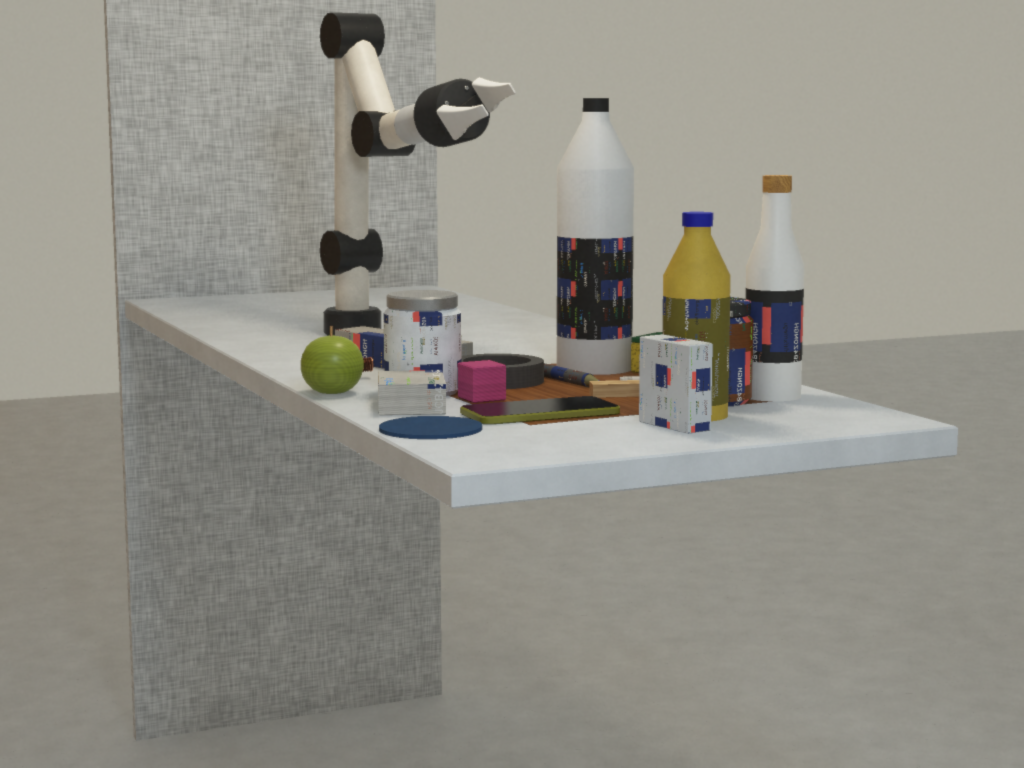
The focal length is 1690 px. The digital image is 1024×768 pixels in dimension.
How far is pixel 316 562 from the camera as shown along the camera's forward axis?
2872 mm

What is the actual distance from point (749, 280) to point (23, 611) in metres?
2.233

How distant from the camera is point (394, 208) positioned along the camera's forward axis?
283.4 cm

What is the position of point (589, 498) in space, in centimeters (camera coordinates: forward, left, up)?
(449.4, -20.6, -30.4)

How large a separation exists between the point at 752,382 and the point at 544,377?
0.260 meters

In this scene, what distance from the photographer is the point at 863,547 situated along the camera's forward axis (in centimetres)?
399.3

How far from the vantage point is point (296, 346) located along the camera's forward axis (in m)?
2.159

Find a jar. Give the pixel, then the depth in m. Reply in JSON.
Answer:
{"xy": [423, 333], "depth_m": 1.760}

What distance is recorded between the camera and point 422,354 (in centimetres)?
176.4

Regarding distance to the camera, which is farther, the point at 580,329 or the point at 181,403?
the point at 181,403

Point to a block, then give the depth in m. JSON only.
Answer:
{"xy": [614, 388], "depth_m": 1.780}

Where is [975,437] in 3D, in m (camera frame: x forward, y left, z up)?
(5.299, -1.451, -0.167)

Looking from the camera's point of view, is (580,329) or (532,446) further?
(580,329)

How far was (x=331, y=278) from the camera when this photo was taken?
2808 mm

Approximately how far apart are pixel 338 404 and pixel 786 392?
46.3cm

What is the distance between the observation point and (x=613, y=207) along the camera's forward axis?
1.901 m

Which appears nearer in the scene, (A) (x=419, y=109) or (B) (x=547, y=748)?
(A) (x=419, y=109)

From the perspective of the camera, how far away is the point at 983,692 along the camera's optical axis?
3.011 m

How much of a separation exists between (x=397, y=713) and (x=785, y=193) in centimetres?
148.3
